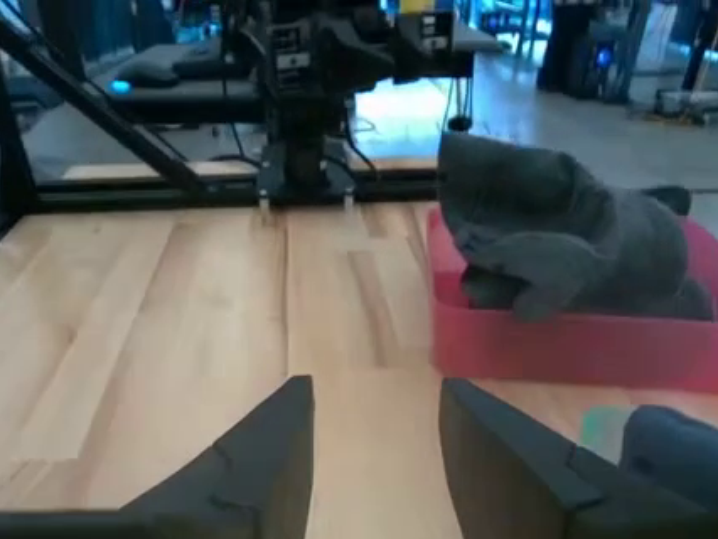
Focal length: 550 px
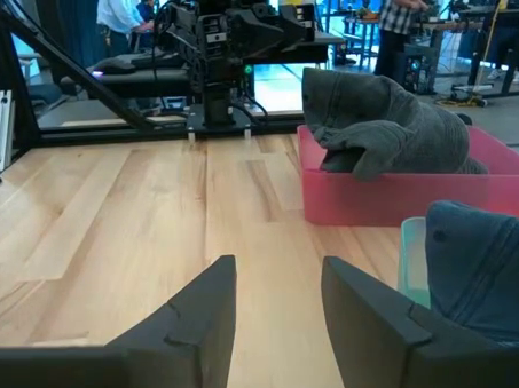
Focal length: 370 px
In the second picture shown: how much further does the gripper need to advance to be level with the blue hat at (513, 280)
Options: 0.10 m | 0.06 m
0.10 m
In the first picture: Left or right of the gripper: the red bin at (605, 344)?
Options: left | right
right
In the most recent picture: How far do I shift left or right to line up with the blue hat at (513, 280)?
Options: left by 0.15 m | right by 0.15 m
right by 0.15 m
